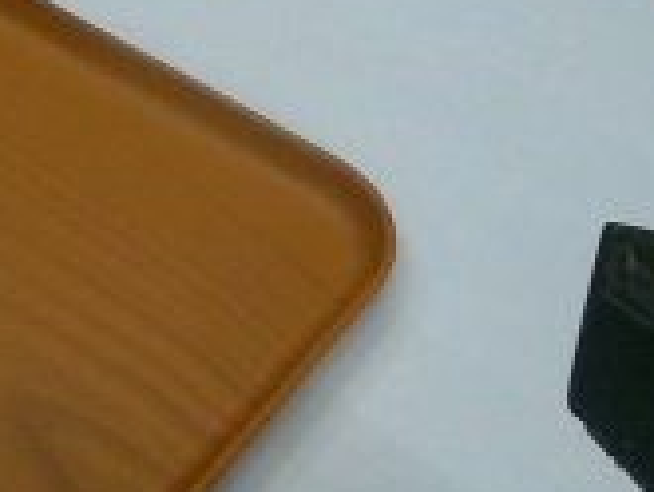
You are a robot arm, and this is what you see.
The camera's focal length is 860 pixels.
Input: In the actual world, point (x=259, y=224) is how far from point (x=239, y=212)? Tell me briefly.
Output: 0.7 centimetres or so.
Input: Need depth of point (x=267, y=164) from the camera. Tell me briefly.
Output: Somewhere near 26.9 centimetres.
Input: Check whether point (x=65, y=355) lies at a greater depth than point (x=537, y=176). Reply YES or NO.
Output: NO
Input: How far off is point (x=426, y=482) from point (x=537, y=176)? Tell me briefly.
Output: roughly 12.5 centimetres
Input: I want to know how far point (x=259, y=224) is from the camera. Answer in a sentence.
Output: It's roughly 25.4 centimetres from the lens.
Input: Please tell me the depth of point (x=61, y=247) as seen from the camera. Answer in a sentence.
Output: It's about 23.1 centimetres away.
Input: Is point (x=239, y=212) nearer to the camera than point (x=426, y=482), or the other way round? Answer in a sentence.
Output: Point (x=426, y=482) is closest.
